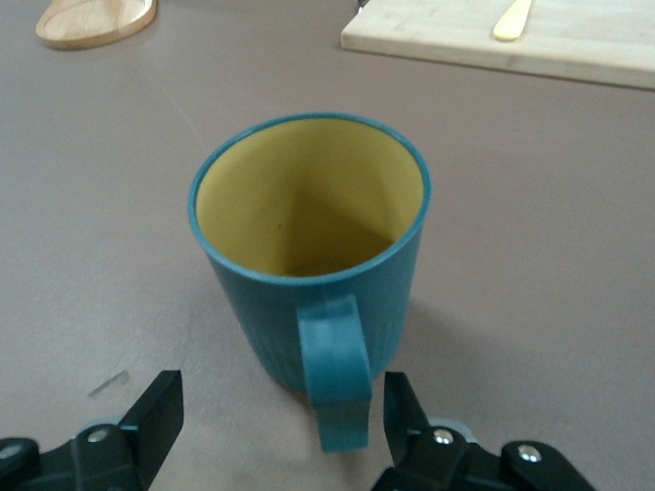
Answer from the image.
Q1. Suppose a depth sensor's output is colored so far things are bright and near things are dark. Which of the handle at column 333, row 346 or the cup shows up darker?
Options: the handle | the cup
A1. the handle

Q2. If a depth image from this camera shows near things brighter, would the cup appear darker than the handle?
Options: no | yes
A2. yes

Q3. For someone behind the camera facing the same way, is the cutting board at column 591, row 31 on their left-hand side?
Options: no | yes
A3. no

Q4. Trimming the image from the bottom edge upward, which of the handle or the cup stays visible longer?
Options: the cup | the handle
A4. the cup

